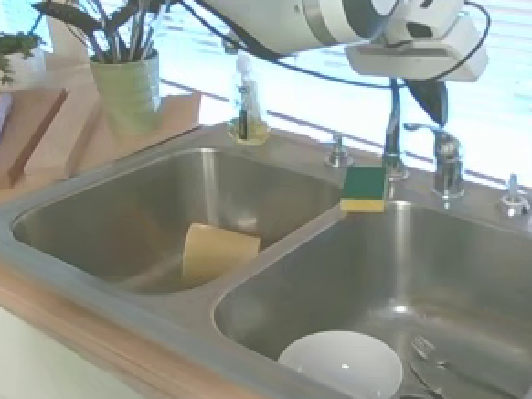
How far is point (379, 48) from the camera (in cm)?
91.1
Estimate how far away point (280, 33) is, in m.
0.763
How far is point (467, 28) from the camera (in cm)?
82.9
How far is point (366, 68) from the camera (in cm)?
95.5
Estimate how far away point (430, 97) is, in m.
0.940
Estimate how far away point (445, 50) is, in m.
0.845
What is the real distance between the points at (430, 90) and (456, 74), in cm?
7.0
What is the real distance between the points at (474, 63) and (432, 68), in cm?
6.1
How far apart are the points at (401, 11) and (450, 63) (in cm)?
8.7
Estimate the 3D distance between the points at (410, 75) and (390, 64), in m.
0.030
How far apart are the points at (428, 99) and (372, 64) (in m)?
0.088
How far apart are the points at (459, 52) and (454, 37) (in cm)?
1.8
